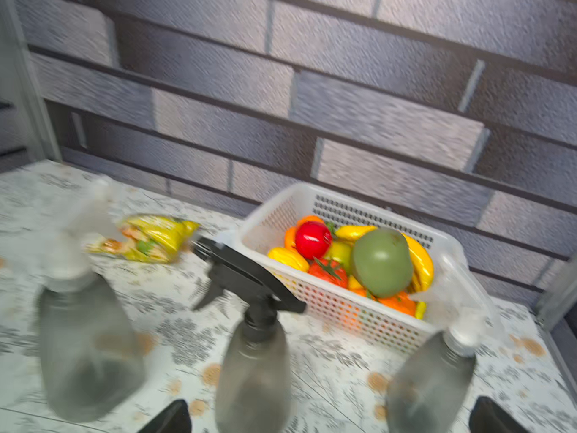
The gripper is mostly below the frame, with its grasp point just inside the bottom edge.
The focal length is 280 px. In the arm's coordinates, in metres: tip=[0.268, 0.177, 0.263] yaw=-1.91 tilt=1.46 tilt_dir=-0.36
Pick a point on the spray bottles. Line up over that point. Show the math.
Spray bottles: pixel (253, 382)
Where the gripper would land: below the image
Gap right in the image ≈ -0.040 m
Gap up in the image ≈ 0.097 m
Image right, in the arm's axes = (cos(yaw), sin(yaw)) = (cos(-1.91), sin(-1.91)) = (-0.333, -0.943)
Image up, in the arm's axes = (-sin(yaw), cos(yaw)) = (0.943, -0.333)
Move = gap right · image right + gap up · image up = -0.040 · (-0.333, -0.943) + 0.097 · (0.943, -0.333) = (0.105, 0.005) m
Goal = tip + move = (0.268, 0.177) + (0.105, 0.005) = (0.373, 0.182) m
Distance to move = √(0.105² + 0.005²) = 0.105 m
Lined up before the move (within 0.02 m)? 0.105 ≥ 0.02, so no
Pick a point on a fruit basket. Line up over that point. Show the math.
Fruit basket: pixel (357, 312)
Where the gripper would land: below the image
Gap right in the image ≈ 0.074 m
Gap up in the image ≈ 0.236 m
Image right, in the arm's axes = (cos(yaw), sin(yaw)) = (cos(-1.91), sin(-1.91)) = (-0.333, -0.943)
Image up, in the arm's axes = (-sin(yaw), cos(yaw)) = (0.943, -0.333)
Move = gap right · image right + gap up · image up = 0.074 · (-0.333, -0.943) + 0.236 · (0.943, -0.333) = (0.198, -0.148) m
Goal = tip + move = (0.268, 0.177) + (0.198, -0.148) = (0.466, 0.029) m
Distance to move = √(0.198² + (-0.148)²) = 0.247 m
Lined up before the move (within 0.02 m)? 0.247 ≥ 0.02, so no
